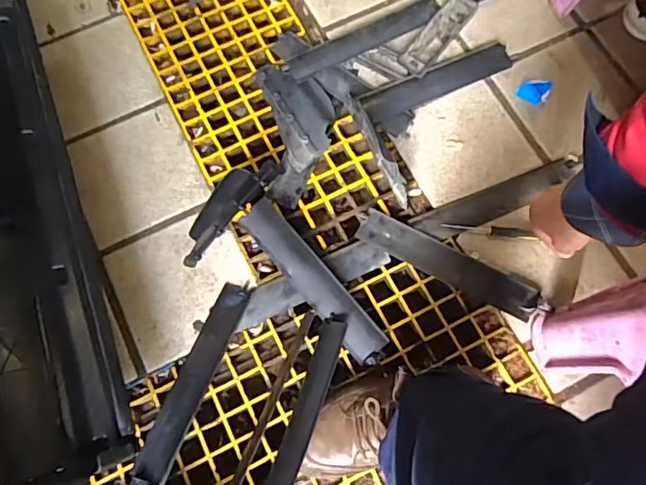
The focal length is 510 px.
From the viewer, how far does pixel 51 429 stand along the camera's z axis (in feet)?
2.230

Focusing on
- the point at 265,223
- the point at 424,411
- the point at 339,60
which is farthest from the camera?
the point at 339,60

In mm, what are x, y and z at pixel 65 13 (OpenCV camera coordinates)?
(-479, -427, 958)

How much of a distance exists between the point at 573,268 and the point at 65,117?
86.5 cm

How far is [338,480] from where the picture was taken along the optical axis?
0.695 meters

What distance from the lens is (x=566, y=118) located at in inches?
34.24

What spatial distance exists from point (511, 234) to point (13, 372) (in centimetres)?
74.1

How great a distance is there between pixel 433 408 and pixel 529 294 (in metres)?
0.357

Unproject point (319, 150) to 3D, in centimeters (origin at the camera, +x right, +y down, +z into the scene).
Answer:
(-0.6, -15.0, 84.0)

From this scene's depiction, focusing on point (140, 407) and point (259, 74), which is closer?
point (140, 407)

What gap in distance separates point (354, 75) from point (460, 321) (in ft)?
1.486

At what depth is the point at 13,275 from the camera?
765 millimetres

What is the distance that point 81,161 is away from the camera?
859 millimetres

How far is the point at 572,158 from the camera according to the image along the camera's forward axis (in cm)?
84.0

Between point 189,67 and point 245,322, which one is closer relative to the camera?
point 245,322

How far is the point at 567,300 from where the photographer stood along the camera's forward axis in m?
0.769

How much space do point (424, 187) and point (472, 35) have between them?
30.3 cm

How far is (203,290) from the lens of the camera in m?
0.788

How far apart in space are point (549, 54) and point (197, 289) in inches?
28.69

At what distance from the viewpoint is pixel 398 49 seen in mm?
897

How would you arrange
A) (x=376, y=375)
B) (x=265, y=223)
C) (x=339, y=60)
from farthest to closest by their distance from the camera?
(x=339, y=60), (x=265, y=223), (x=376, y=375)

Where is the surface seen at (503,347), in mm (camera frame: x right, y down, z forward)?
(264, 153, 751)

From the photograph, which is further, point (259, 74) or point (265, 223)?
point (259, 74)
